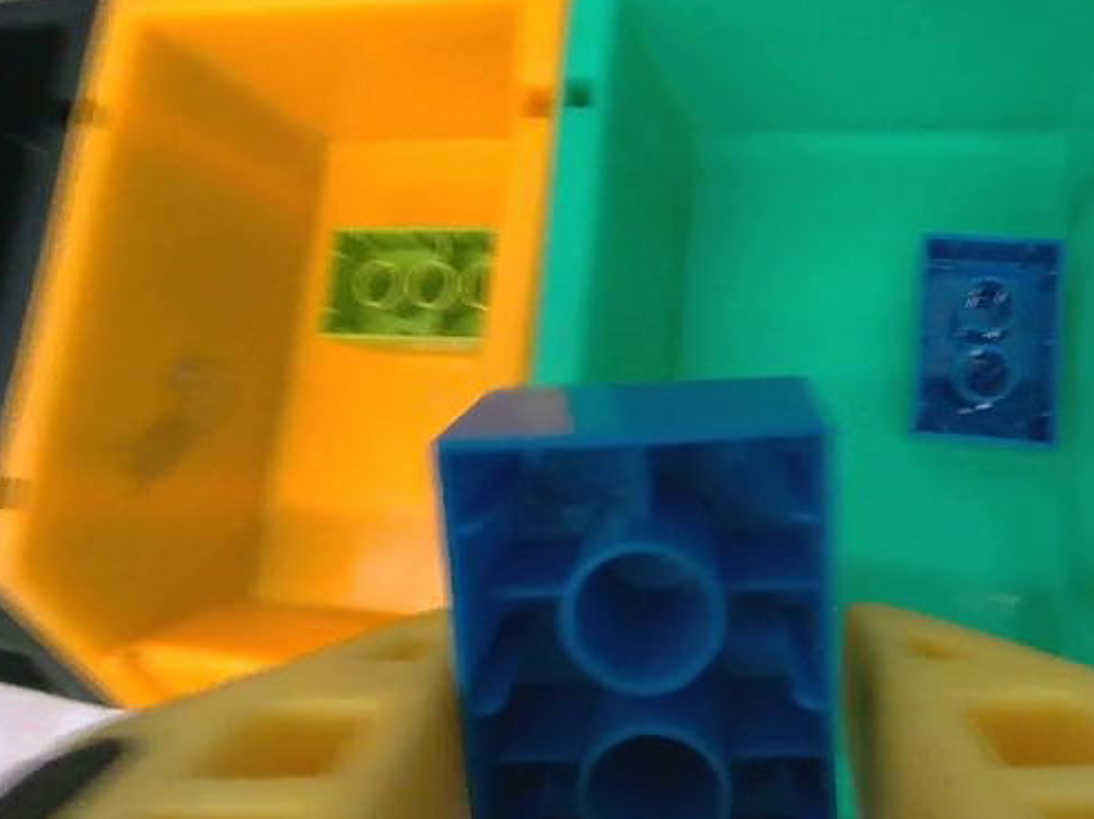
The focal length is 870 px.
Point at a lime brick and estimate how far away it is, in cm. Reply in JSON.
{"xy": [410, 284], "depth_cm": 23.7}
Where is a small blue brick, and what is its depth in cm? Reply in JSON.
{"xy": [986, 337], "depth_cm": 20.1}
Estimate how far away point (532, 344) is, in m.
0.165
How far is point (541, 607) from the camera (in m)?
0.079
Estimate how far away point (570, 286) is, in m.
0.165
